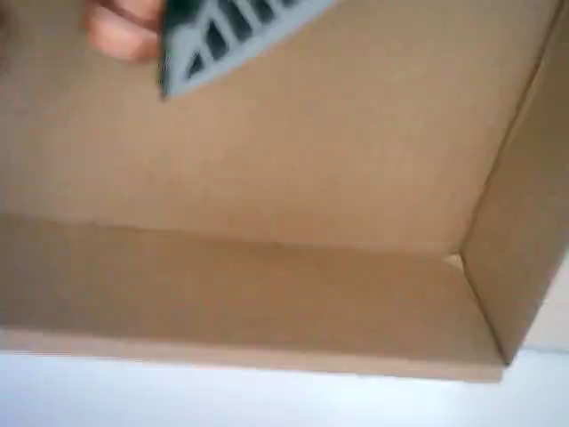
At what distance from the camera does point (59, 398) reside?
183mm

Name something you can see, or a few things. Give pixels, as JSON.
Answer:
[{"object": "box floor", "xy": [311, 160]}]

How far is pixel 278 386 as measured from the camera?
0.588 feet
